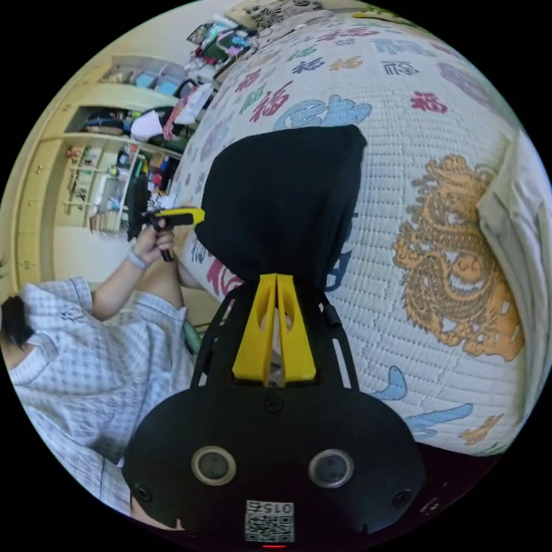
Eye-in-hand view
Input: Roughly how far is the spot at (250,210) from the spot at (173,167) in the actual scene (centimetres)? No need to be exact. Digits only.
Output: 251
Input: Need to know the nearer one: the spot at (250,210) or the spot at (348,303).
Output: spot at (348,303)
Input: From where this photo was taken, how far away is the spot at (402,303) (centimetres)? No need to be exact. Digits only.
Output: 11
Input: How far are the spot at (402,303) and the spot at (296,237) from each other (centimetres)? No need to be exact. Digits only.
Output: 12
